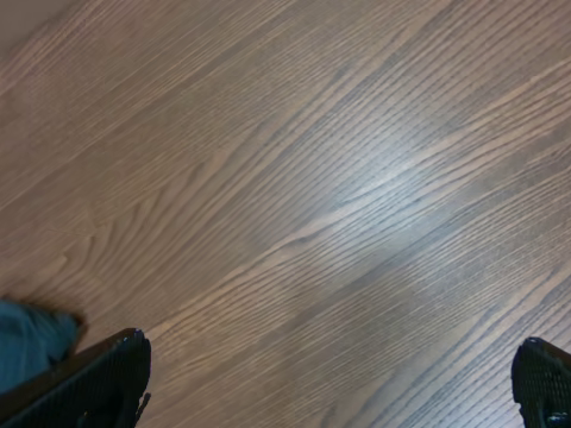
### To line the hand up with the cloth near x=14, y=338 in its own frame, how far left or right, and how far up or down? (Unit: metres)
It's 0.316 m to the left and 0.204 m down in the gripper's frame.

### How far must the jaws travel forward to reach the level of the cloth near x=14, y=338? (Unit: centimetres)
Roughly 21.4 cm ahead of the tips.

